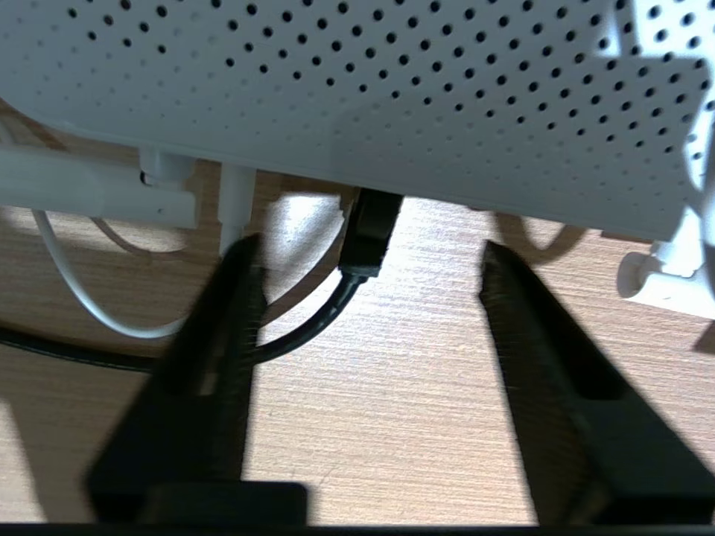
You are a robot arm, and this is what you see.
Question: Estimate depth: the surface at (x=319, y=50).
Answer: about 86 mm

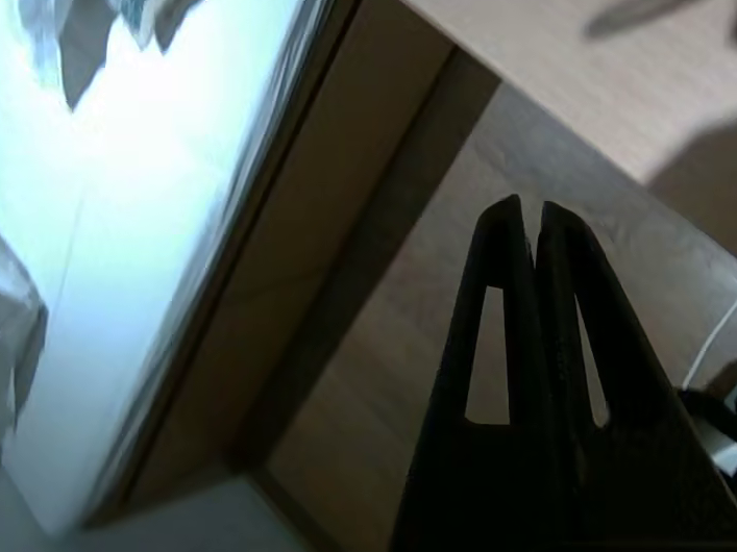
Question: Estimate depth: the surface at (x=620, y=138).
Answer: about 353 mm

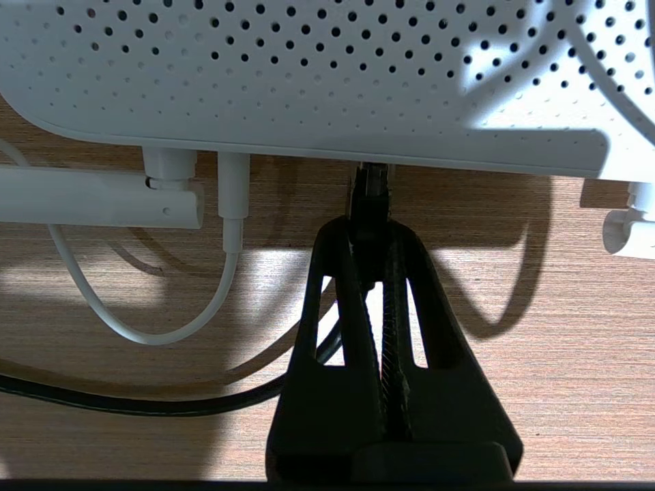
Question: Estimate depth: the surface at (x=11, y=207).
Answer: about 111 mm

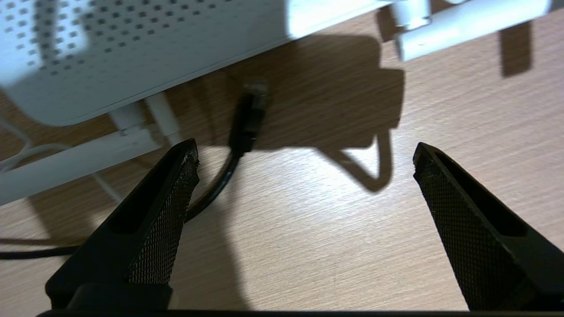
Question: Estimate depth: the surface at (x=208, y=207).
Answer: about 174 mm

